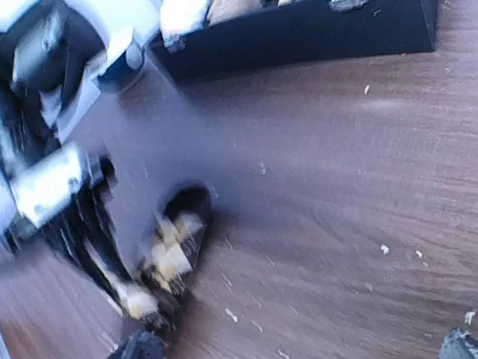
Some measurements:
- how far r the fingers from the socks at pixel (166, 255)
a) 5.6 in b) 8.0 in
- b
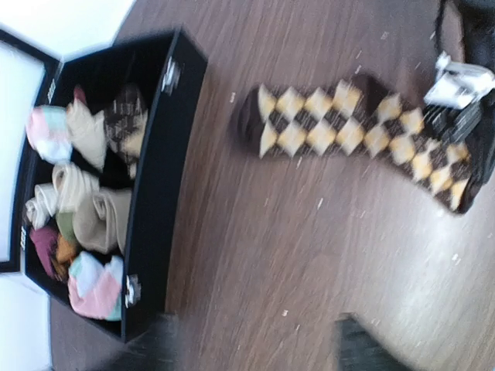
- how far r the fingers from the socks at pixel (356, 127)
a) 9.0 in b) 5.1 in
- a
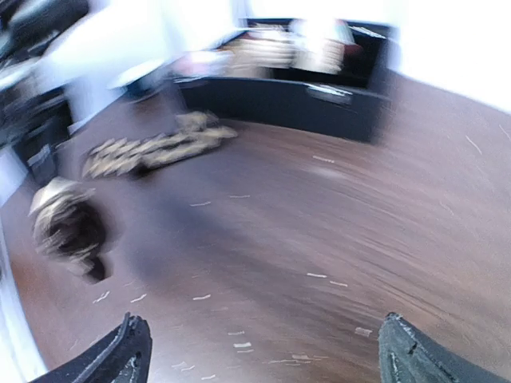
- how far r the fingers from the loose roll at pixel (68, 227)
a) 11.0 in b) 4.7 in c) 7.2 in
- b
